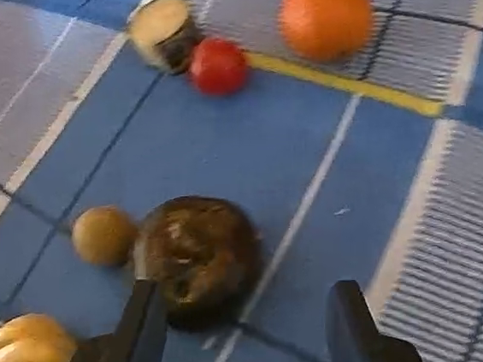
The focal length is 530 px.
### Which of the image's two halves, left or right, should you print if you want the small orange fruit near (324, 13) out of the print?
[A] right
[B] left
[B] left

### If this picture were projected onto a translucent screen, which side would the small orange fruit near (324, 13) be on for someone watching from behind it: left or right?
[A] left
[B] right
[A] left

